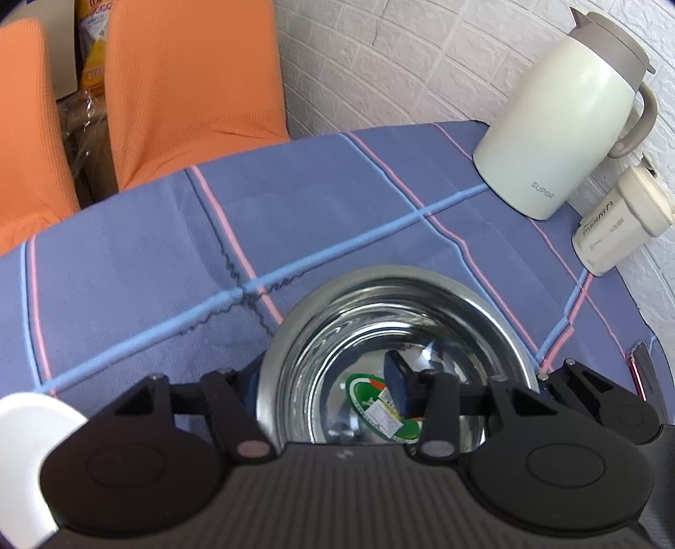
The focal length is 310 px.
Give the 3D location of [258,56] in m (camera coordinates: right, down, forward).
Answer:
(-0.187, -0.464, 0.510)

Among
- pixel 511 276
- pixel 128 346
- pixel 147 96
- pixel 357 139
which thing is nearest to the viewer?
pixel 128 346

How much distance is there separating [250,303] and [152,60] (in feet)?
1.80

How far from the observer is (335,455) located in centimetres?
6.0

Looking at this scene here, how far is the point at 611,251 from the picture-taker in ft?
0.91

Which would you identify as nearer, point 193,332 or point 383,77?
point 193,332

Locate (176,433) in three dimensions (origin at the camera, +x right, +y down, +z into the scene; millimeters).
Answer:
(-41, 36, 60)

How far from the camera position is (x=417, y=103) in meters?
0.50

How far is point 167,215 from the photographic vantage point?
0.18 m

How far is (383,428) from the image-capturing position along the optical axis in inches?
5.66

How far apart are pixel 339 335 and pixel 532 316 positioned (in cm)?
18.4

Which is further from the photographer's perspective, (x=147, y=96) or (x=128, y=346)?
(x=147, y=96)

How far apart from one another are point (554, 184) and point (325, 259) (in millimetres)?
265

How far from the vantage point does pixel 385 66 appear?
511 mm

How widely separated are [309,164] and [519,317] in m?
0.22

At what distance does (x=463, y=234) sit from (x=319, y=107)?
62.8 cm

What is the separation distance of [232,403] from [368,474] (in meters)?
0.04

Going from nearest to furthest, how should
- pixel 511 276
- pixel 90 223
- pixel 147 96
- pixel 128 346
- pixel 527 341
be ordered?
pixel 128 346
pixel 90 223
pixel 527 341
pixel 511 276
pixel 147 96

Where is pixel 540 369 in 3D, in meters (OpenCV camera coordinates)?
(0.150, 0.070, 0.207)

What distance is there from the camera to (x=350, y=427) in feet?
0.47

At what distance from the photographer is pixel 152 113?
44.7 centimetres

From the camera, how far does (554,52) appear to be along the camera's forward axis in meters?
0.20

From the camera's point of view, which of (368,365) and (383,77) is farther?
(383,77)
